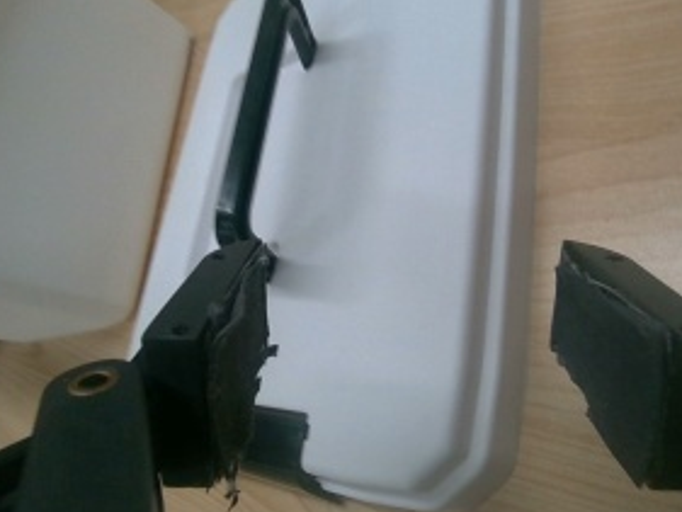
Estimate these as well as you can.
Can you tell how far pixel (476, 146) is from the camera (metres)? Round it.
Looks like 0.16 metres.

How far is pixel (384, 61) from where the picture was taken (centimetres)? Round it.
20 centimetres.

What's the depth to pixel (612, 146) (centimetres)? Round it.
Depth: 16 centimetres.

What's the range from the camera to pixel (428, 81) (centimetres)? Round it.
I'd say 18 centimetres.

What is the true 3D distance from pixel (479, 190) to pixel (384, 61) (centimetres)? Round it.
Roughly 7 centimetres in a straight line.

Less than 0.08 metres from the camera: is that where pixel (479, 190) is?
no

